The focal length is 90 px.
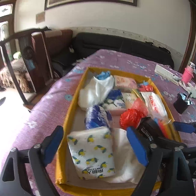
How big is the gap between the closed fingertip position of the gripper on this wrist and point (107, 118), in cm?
5.4

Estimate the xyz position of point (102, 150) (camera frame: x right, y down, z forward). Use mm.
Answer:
(6, 65, 101)

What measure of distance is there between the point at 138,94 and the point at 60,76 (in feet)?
3.93

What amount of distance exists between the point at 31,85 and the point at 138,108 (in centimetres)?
155.3

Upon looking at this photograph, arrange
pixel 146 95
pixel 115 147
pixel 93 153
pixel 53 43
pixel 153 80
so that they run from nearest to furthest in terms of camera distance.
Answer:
pixel 93 153 → pixel 115 147 → pixel 146 95 → pixel 153 80 → pixel 53 43

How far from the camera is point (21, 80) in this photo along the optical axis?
112.0cm

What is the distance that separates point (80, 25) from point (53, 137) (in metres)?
1.95

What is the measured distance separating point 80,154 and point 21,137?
135mm

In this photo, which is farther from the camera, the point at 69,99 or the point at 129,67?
the point at 129,67

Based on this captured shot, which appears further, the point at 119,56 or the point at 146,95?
the point at 119,56

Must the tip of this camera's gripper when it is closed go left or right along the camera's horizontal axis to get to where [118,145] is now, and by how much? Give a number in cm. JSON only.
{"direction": "right", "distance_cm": 3.8}

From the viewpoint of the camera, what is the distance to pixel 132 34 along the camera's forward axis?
4.282ft

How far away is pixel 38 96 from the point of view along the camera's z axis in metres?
0.61

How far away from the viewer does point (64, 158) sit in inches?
4.40

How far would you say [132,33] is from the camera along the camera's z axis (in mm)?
1289

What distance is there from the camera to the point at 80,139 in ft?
0.34

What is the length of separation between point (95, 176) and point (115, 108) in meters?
0.14

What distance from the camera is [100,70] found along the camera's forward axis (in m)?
0.30

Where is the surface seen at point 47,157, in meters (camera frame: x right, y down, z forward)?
(-0.044, 0.052, 0.060)

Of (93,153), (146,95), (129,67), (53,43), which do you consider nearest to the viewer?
(93,153)

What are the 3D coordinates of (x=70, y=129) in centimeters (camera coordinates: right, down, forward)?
(-5.0, 5.8, 15.7)

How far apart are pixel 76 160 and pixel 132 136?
0.07 metres

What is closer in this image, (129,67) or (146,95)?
(146,95)

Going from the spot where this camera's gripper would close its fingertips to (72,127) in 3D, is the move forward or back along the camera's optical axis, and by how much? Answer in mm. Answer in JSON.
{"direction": "forward", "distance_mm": 38}

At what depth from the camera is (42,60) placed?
0.96m

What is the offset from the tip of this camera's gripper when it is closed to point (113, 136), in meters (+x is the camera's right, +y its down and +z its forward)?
(0.032, 0.029, 0.023)

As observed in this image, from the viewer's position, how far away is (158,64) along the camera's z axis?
0.59 meters
